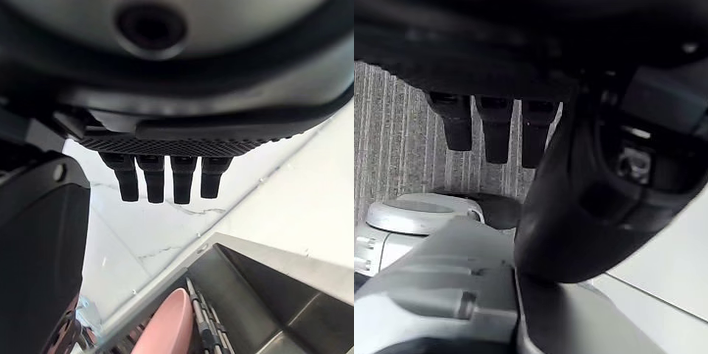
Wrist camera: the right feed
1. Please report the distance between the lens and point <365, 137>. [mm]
About 594 millimetres.
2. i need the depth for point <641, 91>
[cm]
About 4.9 centimetres.
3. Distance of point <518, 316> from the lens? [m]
About 0.064 metres.
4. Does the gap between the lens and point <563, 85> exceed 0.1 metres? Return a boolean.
False
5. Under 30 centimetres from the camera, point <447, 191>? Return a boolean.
False
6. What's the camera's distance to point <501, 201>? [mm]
About 612 millimetres.
